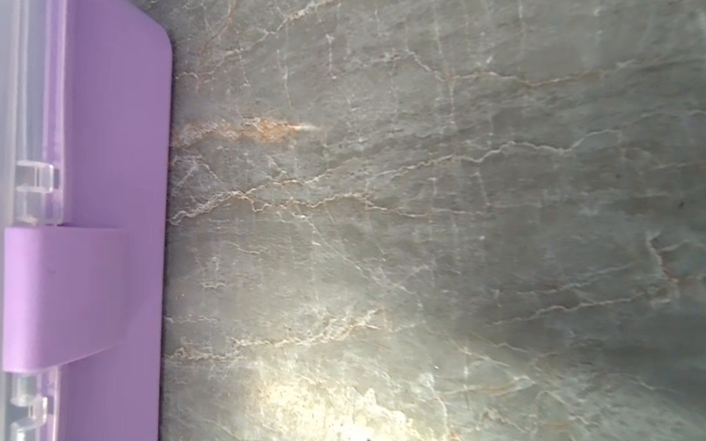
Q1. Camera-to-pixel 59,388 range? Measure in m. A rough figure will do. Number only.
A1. 0.12

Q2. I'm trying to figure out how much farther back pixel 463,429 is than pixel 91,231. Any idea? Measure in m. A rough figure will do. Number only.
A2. 0.04

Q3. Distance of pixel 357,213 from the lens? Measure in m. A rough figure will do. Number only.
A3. 0.18

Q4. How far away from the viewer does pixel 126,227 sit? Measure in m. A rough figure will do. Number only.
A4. 0.16

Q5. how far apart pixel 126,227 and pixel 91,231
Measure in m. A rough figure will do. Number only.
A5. 0.04

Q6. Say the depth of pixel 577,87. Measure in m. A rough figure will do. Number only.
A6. 0.16

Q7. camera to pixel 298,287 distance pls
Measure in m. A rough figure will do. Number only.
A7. 0.18

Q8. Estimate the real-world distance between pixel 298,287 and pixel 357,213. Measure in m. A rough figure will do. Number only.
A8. 0.04

